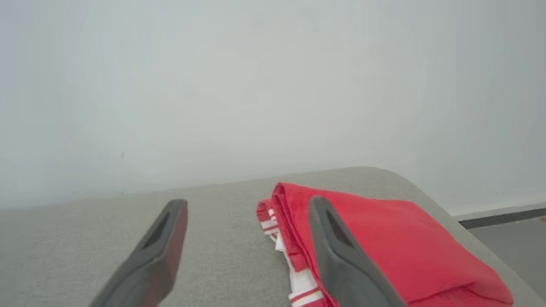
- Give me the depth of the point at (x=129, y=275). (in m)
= 0.070
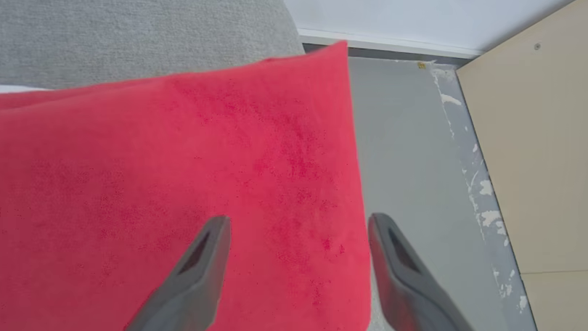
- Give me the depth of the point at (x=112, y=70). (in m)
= 0.214
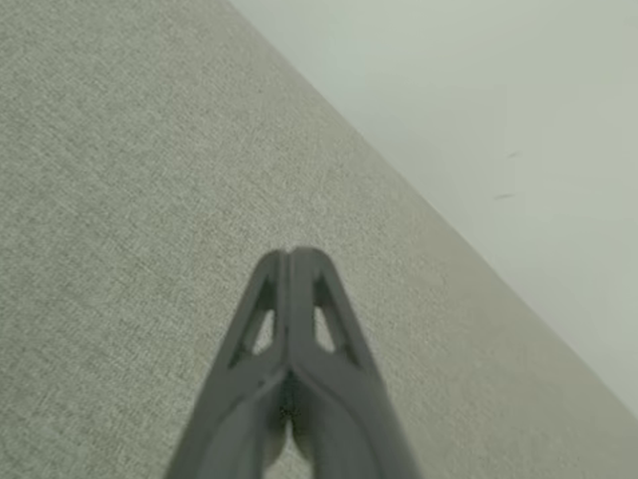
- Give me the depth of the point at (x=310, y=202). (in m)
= 0.333
